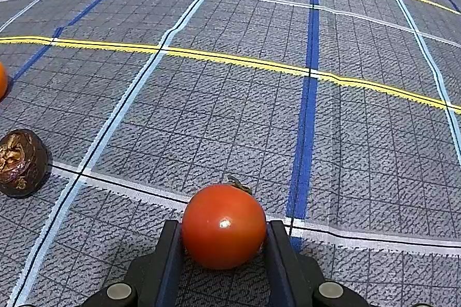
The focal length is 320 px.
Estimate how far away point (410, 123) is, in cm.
17.1
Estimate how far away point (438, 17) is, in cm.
28.1
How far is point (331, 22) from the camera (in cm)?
24.7
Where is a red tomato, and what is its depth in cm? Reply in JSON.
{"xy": [225, 224], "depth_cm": 10.4}
